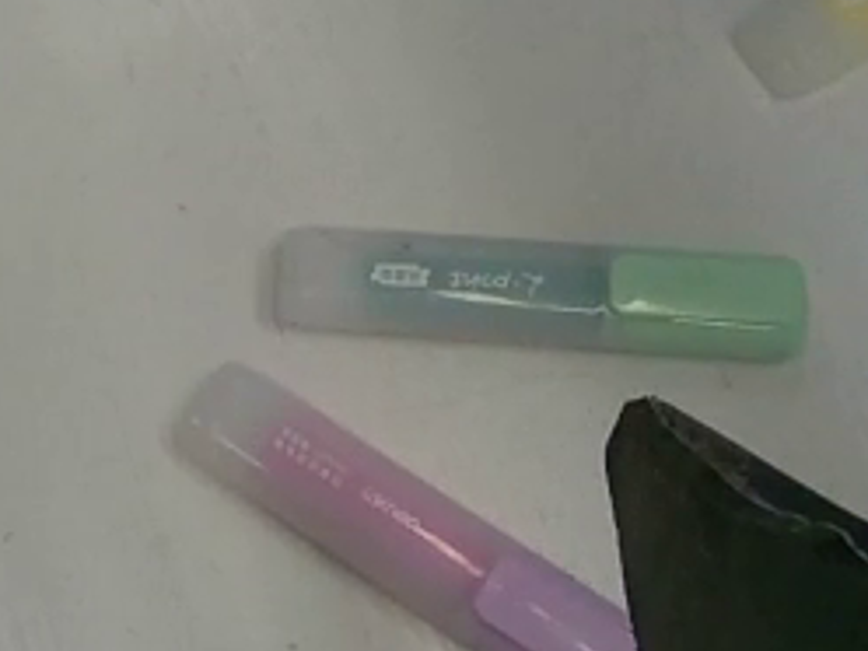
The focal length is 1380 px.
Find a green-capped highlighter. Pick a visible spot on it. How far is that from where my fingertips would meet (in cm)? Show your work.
Where the fingertips would meet: at (226, 432), depth ≈ 14.9 cm
Green-capped highlighter: at (652, 302), depth ≈ 30.1 cm
Ahead = object depth − fingertip depth = 30.1 − 14.9 = 15.2 cm
Right of the fingertips ≈ 8.7 cm
Down from the fingertips ≈ -1.1 cm
Distance = √(ahead² + right² + down²) = √(15.2² + 8.7² + (-1.1)²) = 17.5 cm
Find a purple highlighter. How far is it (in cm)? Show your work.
Position in the image: (257, 435)
Opposite edges: (397, 600), (460, 507)
Size in pixels = √((460 − 397)² + (600 − 507)²) = 112 px
True size ≈ 2.4 cm
Depth = focal length × true size ÷ size in pixels = 1380 × 2.4 ÷ 112 = 29.6 cm
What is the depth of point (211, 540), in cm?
30.4
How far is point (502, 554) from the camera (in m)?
0.29
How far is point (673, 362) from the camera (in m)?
0.31
